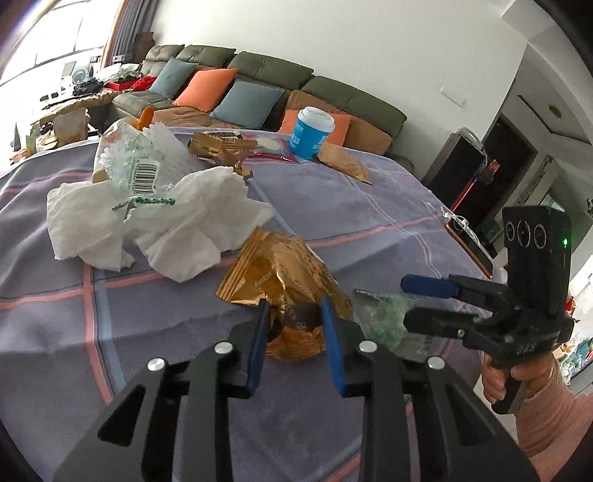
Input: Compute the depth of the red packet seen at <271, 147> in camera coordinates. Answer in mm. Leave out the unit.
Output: 310
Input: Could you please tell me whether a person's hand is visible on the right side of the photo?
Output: Yes, it is.
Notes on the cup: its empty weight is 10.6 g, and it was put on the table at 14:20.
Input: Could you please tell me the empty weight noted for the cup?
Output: It is 10.6 g.
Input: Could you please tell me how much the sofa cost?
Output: I'm sorry, but I can't tell the sofa's price from a photo.
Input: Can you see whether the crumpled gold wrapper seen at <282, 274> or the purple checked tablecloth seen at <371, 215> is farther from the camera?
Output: purple checked tablecloth
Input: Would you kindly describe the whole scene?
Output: A table covered with a checked cloth holds crumpled wrappers, white tissues, clear plastic and a blue and white cup. Behind it is a long sofa with orange and blue-grey cushions against a white wall. Dark gripper jaws reach in from the bottom, and a hand on the right holds another black gripper-like device.
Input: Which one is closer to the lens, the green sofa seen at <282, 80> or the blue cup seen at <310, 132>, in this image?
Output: blue cup
